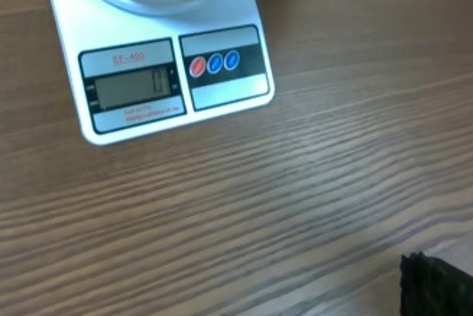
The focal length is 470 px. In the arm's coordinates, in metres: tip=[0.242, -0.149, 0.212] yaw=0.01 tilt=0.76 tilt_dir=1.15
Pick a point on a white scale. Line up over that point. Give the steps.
White scale: at (169, 70)
Spot straight below the gripper: (62, 232)
Gap right in the picture ~ 0.062 m
Gap up in the picture ~ 0.110 m
Picture right, in the arm's axes = (cos(yaw), sin(yaw)) = (cos(0.01), sin(0.01)) = (1.000, 0.010)
Picture up, in the arm's axes = (-sin(yaw), cos(yaw)) = (-0.010, 1.000)
Move = gap right * picture right + gap up * picture up = 0.062 * (1.000, 0.010) + 0.110 * (-0.010, 1.000) = (0.061, 0.111) m
Target = tip + move = (0.242, -0.149) + (0.061, 0.111) = (0.303, -0.038) m
Length of the move = sqrt(0.061**2 + 0.111**2) = 0.127 m
Lined up already (within 0.02 m)? 0.127 >= 0.02, so no
